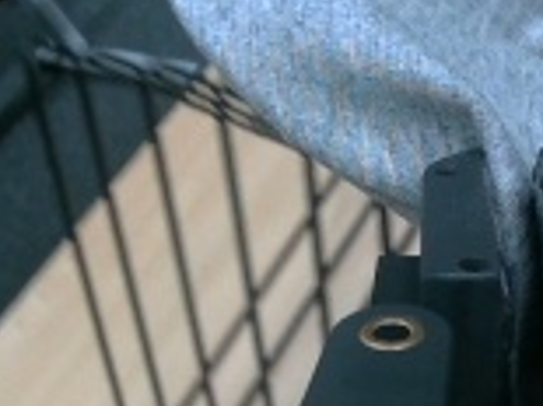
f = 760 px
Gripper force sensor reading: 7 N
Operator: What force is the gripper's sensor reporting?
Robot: The gripper's force sensor reports 7 N.
Operator: Depth to the surface at (218, 208), please.
Robot: about 474 mm
Operator: Estimate the camera's range to the point seen at (541, 33).
Robot: about 144 mm
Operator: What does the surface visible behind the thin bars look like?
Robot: It is a light tan surface that looks like wood.
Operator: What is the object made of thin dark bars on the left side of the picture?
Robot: A black wire rack or basket
Operator: What depth does the camera see the surface at (40, 302) at?
Robot: about 485 mm
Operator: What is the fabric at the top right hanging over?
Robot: It is hanging over the edge of a black wire rack or basket.
